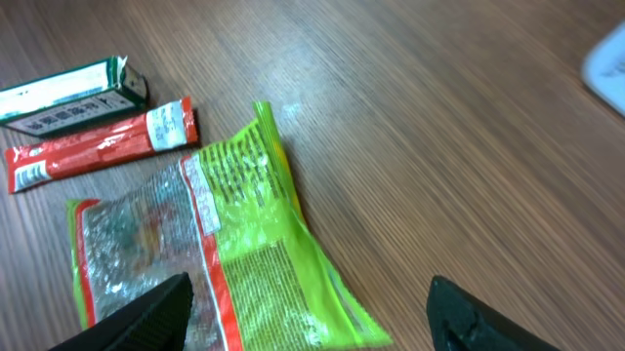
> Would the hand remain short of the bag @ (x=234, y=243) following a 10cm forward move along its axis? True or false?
False
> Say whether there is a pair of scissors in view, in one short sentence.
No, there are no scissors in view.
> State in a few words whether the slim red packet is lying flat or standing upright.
Lying flat
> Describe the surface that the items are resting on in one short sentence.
The items are on a brown surface with a wood-grain look.
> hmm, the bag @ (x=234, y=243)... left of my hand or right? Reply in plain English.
The answer is left.
